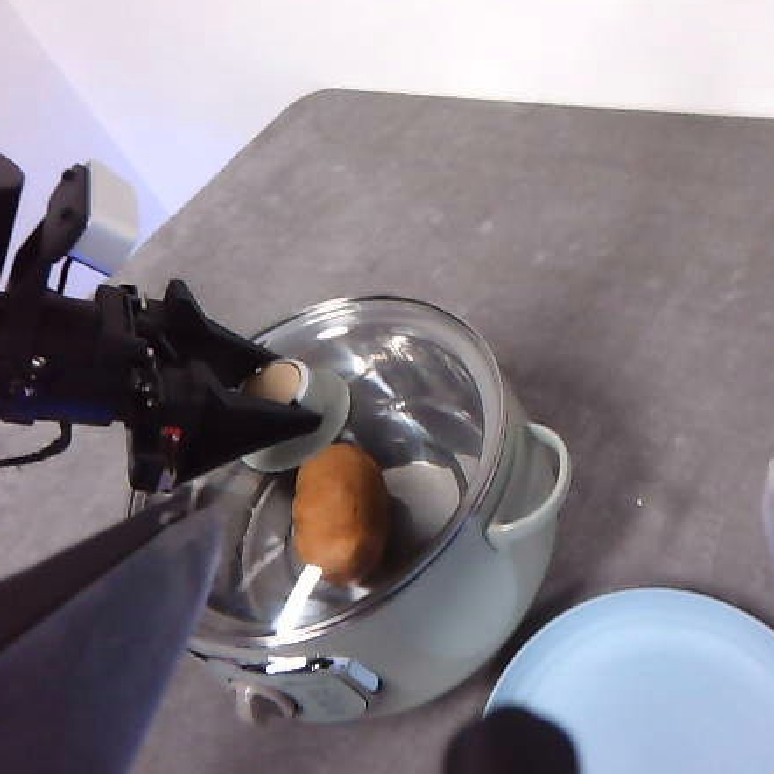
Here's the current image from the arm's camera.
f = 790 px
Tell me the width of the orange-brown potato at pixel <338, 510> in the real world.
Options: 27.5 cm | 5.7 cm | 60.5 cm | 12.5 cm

5.7 cm

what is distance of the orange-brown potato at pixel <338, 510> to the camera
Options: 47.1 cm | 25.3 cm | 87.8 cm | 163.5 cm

47.1 cm

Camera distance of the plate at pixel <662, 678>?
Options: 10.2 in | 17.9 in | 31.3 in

17.9 in

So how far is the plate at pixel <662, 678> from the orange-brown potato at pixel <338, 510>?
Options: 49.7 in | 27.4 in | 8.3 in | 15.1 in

8.3 in

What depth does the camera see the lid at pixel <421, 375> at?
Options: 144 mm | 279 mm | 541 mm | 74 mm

541 mm

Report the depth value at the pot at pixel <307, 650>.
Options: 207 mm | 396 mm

396 mm

